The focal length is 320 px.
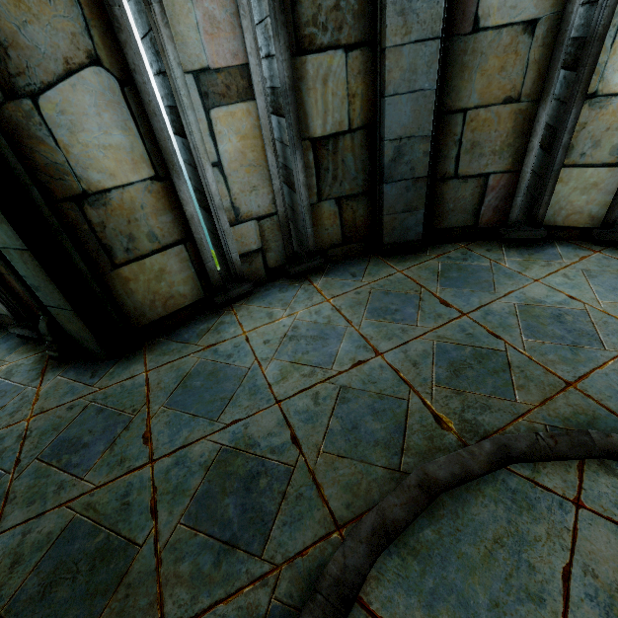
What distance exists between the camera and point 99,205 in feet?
8.19

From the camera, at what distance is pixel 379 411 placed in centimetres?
226

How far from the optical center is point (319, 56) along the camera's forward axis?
2.74 meters

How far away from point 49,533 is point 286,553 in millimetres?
1462

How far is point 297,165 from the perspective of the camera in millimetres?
3165

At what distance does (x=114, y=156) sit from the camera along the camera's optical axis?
95.6 inches

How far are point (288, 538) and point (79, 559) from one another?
1.19m

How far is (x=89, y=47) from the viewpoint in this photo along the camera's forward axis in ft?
6.89

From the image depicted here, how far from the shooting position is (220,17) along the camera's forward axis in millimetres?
2383

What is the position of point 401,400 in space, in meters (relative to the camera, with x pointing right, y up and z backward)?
(0.67, -0.67, -2.31)

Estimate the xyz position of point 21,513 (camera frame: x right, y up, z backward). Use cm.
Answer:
(-184, -131, -202)

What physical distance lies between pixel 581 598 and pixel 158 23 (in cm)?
408

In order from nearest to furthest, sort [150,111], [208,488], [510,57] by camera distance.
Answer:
[208,488] < [150,111] < [510,57]

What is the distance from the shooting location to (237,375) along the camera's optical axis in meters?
2.70

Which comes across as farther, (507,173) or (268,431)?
(507,173)

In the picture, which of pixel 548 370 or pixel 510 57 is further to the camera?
pixel 510 57

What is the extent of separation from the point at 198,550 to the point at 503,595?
152 centimetres

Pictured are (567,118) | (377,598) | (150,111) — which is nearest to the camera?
(377,598)

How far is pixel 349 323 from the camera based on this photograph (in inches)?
120

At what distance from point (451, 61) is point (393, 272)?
2010 millimetres

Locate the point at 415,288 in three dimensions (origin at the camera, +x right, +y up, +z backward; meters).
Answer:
(1.12, 0.21, -3.34)

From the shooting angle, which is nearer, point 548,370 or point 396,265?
point 548,370

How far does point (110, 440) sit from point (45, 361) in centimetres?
149
